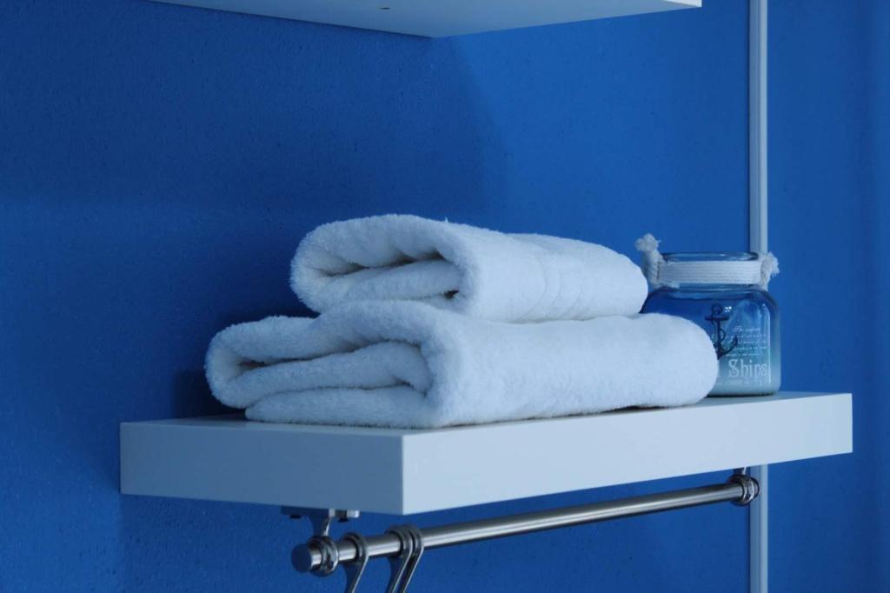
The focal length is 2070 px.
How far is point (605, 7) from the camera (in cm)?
152.5
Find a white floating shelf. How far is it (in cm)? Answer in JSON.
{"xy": [473, 451], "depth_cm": 129.3}
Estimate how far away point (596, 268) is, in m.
1.462
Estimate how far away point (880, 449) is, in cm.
210.1
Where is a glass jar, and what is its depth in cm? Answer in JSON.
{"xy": [725, 316], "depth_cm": 158.8}
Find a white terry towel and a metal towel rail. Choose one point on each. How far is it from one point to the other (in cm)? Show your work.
White terry towel: pixel (452, 366), depth: about 128.4 cm
Metal towel rail: pixel (483, 529), depth: about 144.6 cm
Offset across the image: about 12.2 cm
Depth offset = 144.6 - 128.4 = 16.2 cm
Distance = sqrt(offset across the image^2 + depth offset^2) = sqrt(12.2^2 + 16.2^2) = 20.3 cm
